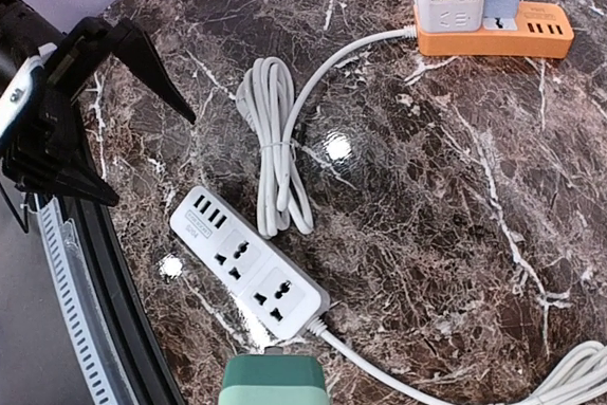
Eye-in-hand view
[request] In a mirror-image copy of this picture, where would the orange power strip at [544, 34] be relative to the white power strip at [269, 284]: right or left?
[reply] left
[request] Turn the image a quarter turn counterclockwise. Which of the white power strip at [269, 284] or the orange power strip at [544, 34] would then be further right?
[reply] the white power strip
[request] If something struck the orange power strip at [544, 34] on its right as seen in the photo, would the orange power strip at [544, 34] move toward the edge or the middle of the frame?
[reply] the middle
